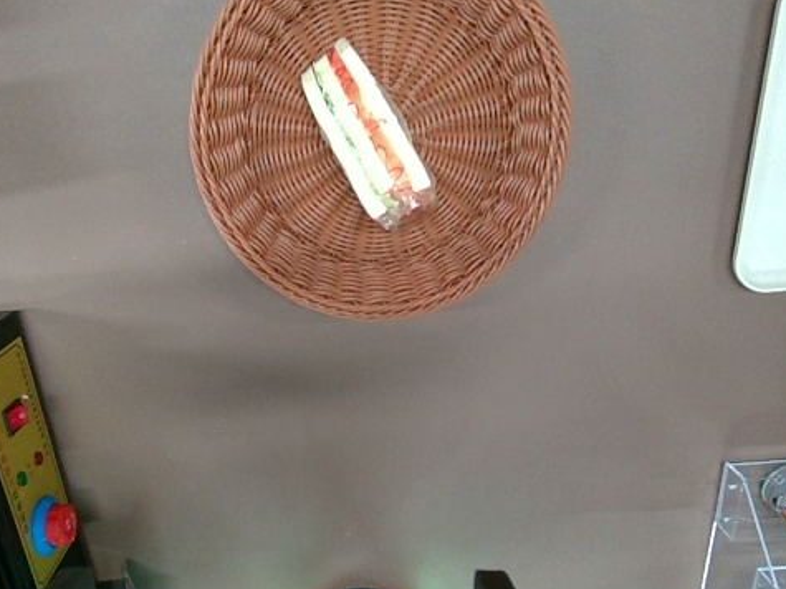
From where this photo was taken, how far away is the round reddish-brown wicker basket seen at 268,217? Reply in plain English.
The image puts the round reddish-brown wicker basket seen at 268,217 at a depth of 55.6 cm.
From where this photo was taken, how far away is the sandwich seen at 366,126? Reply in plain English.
The image puts the sandwich seen at 366,126 at a depth of 45.9 cm.
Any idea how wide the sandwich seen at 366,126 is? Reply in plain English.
The width across the sandwich seen at 366,126 works out to 5.2 cm.
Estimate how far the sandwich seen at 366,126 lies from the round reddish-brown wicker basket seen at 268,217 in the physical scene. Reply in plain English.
The distance from the round reddish-brown wicker basket seen at 268,217 to the sandwich seen at 366,126 is 13.3 cm.
